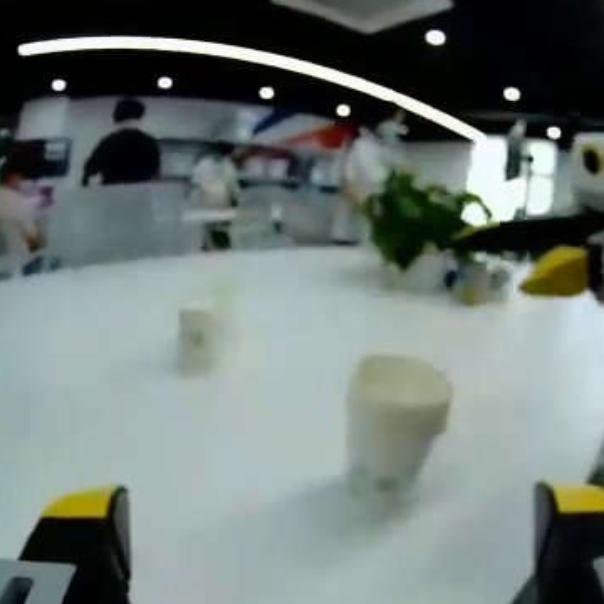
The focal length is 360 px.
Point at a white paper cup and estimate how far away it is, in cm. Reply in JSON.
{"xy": [398, 395], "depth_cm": 22.7}
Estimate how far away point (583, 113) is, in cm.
299.8
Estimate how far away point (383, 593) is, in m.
0.18
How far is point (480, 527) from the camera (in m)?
0.23
